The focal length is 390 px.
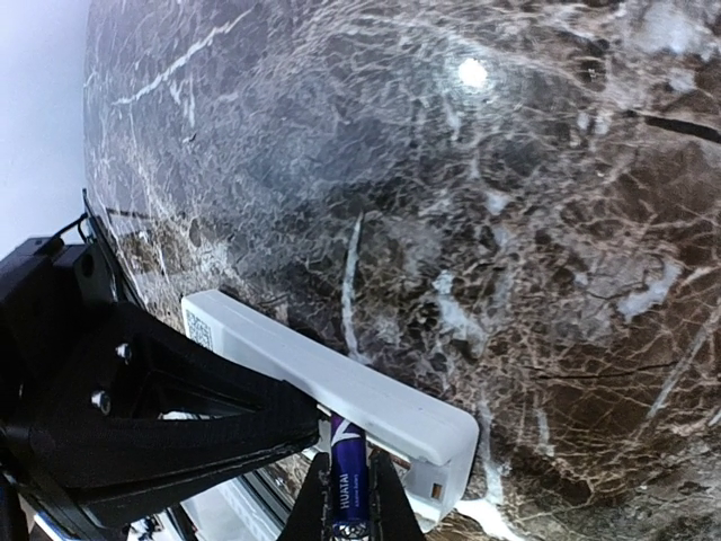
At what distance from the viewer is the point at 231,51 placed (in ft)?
0.454

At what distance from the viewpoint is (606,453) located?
2.72 inches

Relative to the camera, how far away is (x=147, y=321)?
0.386 ft

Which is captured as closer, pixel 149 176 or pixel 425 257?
pixel 425 257

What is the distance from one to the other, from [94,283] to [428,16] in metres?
0.126

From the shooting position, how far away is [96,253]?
11.1 cm

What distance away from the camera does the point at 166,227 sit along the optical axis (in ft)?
0.769

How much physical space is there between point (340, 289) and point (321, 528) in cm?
7.5

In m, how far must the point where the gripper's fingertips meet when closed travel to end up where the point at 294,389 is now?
0.032

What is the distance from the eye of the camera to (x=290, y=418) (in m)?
0.105

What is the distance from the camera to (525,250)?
0.251 ft

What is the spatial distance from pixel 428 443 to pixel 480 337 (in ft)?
0.096

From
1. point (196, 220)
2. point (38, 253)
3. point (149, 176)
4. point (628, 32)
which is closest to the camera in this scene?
point (628, 32)

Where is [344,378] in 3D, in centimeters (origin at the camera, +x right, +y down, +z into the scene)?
(-0.2, 3.2, 11.3)

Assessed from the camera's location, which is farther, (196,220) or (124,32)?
(124,32)

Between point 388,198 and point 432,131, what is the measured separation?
2.2cm

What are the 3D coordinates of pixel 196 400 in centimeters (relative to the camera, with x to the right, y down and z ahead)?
(-5.3, 4.5, 12.2)

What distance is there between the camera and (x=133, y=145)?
0.264 meters

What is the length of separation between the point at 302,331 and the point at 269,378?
3.0cm

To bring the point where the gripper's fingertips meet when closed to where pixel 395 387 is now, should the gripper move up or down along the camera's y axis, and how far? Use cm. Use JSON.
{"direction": "up", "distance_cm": 1.8}

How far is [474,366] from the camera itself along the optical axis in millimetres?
92

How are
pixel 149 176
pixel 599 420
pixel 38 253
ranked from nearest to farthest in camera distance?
pixel 599 420 < pixel 38 253 < pixel 149 176

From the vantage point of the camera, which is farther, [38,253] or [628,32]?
[38,253]

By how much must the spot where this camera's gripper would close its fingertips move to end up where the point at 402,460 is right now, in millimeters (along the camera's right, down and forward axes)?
(15, 2, 6)

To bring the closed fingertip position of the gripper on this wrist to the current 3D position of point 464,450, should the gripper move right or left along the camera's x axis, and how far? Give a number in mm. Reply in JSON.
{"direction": "right", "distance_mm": 30}

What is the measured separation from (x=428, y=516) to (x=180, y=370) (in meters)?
0.089

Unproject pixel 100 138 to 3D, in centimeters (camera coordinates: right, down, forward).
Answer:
(-29.4, -15.7, 37.1)
